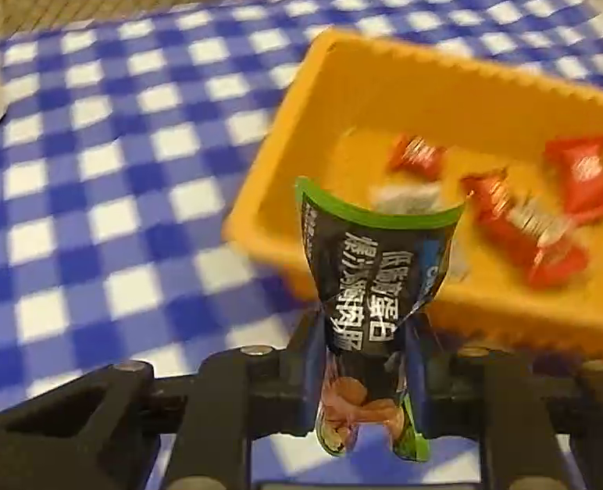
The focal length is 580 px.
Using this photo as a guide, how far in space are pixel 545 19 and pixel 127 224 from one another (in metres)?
0.50

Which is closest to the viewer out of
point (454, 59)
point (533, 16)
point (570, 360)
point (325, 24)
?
point (570, 360)

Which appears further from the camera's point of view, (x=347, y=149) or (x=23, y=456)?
(x=347, y=149)

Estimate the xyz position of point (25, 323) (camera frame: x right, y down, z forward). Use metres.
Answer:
(-0.155, 0.047, 0.298)

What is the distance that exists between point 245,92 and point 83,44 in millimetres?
168

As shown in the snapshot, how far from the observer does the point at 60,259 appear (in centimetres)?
32.9

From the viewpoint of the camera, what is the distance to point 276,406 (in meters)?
0.10

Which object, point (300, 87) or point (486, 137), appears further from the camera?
point (486, 137)

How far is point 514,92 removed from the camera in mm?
385

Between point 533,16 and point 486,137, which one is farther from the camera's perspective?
point 533,16

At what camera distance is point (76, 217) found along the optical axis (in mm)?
351

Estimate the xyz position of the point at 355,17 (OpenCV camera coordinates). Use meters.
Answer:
(0.051, -0.223, 0.541)

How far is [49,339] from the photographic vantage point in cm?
29.4

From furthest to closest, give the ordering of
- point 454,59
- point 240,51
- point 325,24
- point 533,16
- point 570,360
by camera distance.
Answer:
point 533,16, point 325,24, point 240,51, point 454,59, point 570,360

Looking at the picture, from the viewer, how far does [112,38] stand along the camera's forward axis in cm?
48.4

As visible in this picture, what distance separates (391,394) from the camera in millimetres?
128

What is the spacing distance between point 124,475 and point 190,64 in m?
0.44

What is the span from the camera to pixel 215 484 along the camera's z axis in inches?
2.60

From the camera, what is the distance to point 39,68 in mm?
452

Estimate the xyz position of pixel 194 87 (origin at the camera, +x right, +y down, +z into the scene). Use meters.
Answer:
(-0.087, -0.123, 0.447)

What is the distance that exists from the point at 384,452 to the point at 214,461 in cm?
21.7

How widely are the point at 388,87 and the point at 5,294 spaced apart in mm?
292

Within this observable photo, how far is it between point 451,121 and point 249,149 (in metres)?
0.15
